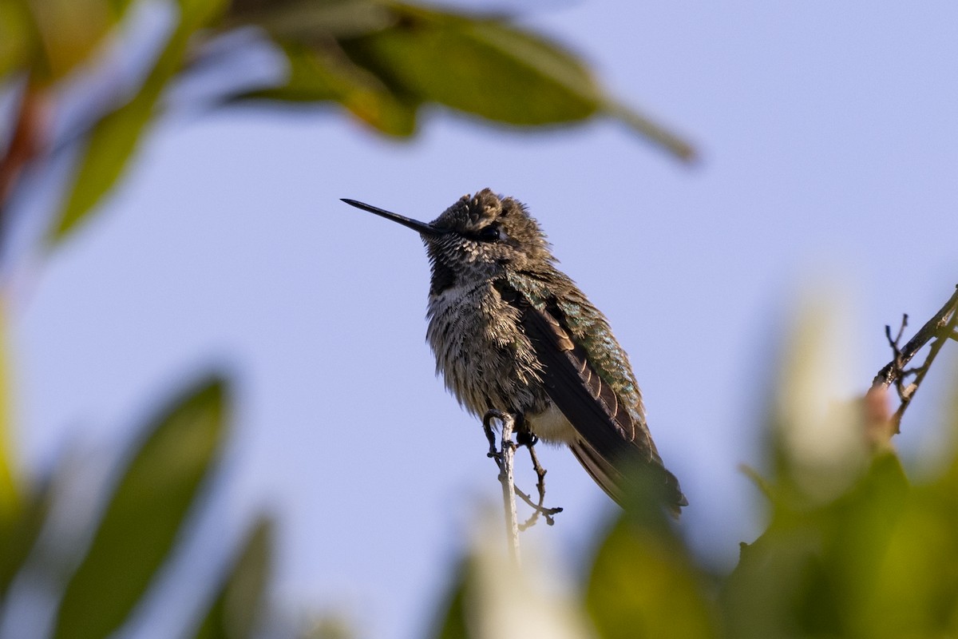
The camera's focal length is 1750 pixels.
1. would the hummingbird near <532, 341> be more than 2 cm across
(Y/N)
Y
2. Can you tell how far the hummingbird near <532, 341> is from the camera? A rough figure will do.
34 cm
